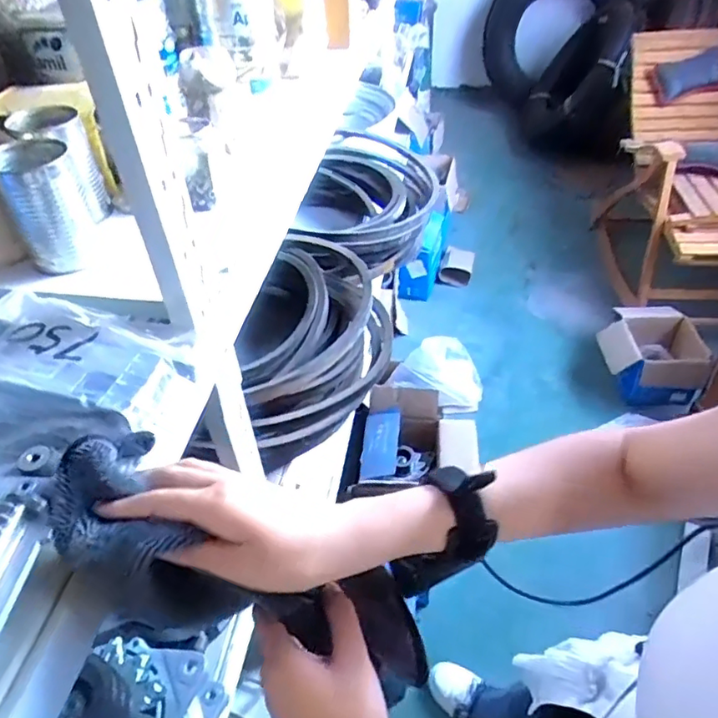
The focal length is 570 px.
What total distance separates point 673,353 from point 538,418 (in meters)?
0.451

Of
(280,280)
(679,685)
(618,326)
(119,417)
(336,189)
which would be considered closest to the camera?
(679,685)

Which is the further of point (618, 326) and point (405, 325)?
point (405, 325)

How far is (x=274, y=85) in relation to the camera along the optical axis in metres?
0.891

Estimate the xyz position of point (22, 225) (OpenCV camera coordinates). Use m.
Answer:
(-0.324, -0.128, 0.544)

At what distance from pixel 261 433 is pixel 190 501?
0.457 m

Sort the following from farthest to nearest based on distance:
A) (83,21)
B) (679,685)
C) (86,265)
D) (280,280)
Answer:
(280,280) → (86,265) → (83,21) → (679,685)

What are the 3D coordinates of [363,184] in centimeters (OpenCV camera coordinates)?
(1.0, -39.7, 129.0)

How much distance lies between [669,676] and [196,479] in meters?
0.260

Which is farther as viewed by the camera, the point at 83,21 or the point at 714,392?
the point at 714,392

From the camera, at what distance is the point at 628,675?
0.418m

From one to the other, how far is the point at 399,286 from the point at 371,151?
903mm

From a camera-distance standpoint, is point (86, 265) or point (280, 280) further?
point (280, 280)

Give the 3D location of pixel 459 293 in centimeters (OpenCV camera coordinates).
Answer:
(40.1, -26.1, 225.1)

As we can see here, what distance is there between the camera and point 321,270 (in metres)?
0.990

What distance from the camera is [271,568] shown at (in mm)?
318

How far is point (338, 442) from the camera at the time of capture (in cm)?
121.8

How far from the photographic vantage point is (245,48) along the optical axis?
84.4 cm

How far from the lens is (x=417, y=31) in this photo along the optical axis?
6.702 ft

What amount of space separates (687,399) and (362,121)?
1290 millimetres

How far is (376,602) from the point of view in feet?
1.325

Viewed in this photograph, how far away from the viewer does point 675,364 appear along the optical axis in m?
1.643

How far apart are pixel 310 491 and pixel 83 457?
0.881 m
